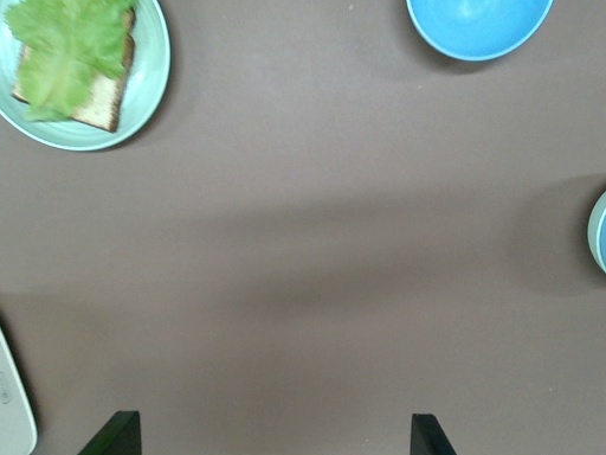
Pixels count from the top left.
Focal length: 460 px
**Tell me the distance from the viewpoint to the blue bowl seen at [475, 8].
[a] 24.5 centimetres [b] 44.2 centimetres**
[b]

**In the wrist-mounted camera's picture, how far above or below the tool's aim does the blue bowl seen at [475, 8] appear?
[a] up: 27.1 centimetres [b] down: 27.1 centimetres**
[a]

**Left or right of the claw is the blue bowl seen at [475, 8]?
[a] right [b] left**
[a]

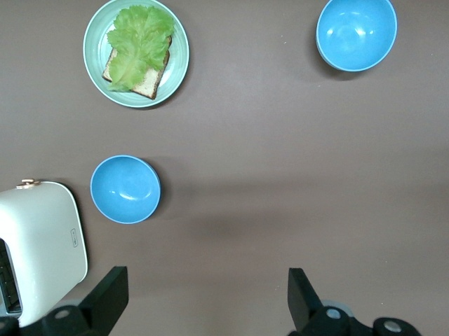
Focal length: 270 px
**Tell me the distance from the viewpoint to the toaster.
[a] 45.7 centimetres [b] 67.5 centimetres**
[a]

**Left or right of the claw is the toaster?
[a] right [b] left**
[b]

